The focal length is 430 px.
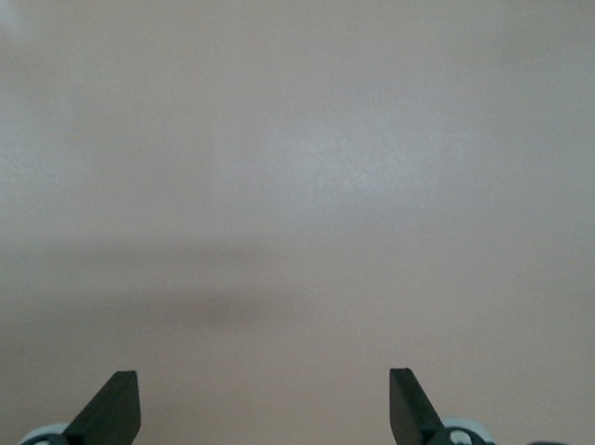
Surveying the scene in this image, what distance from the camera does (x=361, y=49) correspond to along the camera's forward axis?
622 mm

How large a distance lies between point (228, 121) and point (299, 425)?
0.469 m

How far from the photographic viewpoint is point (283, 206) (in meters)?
0.630

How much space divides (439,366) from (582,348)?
8.91 inches

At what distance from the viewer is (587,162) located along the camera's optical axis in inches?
25.26

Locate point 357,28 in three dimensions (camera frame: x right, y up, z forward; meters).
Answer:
(0.089, 0.286, 0.620)

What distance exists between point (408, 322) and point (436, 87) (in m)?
0.354

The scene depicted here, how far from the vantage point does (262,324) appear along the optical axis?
637mm

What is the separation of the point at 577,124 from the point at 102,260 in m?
0.739

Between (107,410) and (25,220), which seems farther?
(25,220)

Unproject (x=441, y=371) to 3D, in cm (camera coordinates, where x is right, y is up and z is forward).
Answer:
(22.0, -22.9, 65.1)

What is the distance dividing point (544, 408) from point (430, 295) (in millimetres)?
257

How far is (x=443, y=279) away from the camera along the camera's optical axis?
2.114ft

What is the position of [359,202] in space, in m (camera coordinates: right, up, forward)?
(0.091, 0.030, 0.634)

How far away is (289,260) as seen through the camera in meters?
0.634

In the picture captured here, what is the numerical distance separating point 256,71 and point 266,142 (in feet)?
0.339

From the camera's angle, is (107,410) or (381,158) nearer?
(107,410)

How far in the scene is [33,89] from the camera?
1.990 ft

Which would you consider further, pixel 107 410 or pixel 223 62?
pixel 223 62

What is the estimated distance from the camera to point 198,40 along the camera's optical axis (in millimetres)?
612

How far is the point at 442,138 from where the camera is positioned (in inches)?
24.92
